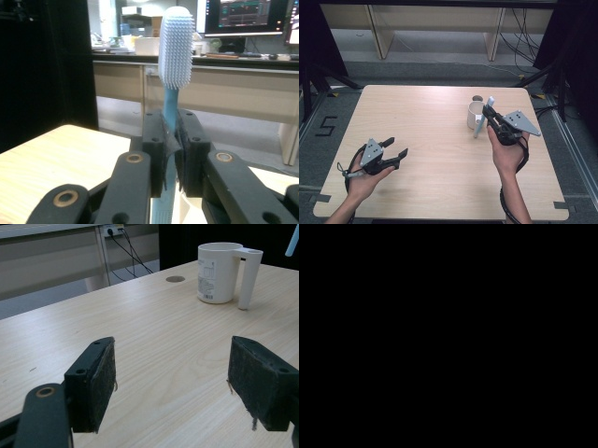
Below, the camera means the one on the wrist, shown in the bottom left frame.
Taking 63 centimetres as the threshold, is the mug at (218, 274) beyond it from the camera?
no
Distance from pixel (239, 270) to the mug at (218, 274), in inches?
9.9
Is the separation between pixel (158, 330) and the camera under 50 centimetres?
yes
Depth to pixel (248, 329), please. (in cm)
29.8
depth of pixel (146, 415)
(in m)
0.193
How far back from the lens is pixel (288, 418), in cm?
6.8
